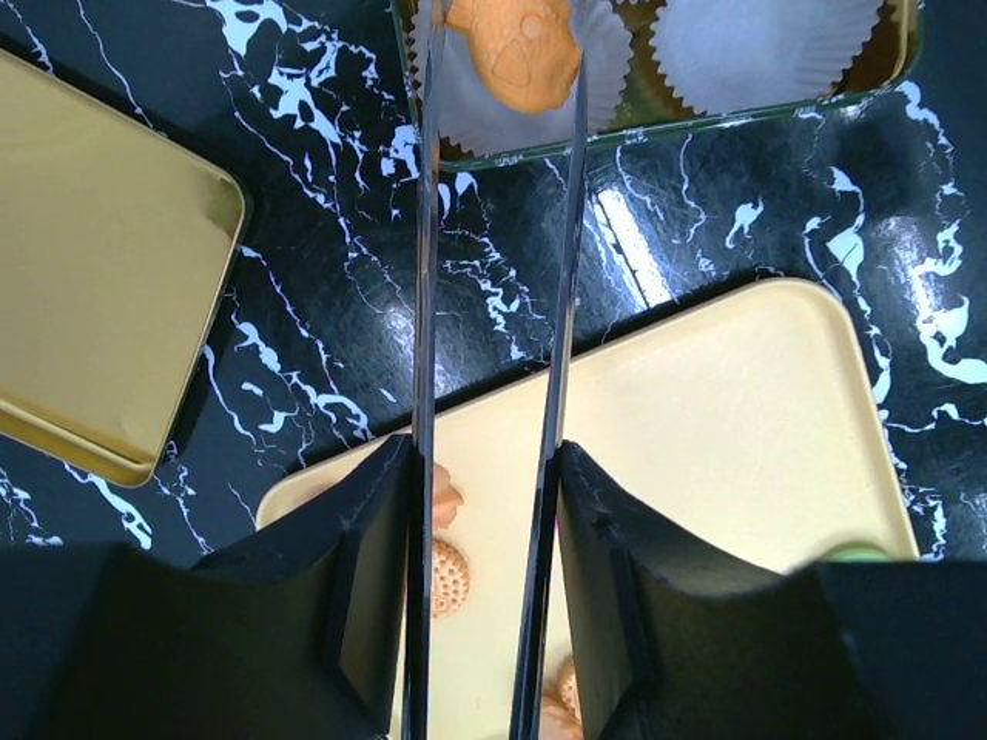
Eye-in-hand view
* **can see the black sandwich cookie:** NO
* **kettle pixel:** not found
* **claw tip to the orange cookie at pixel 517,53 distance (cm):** 13.2
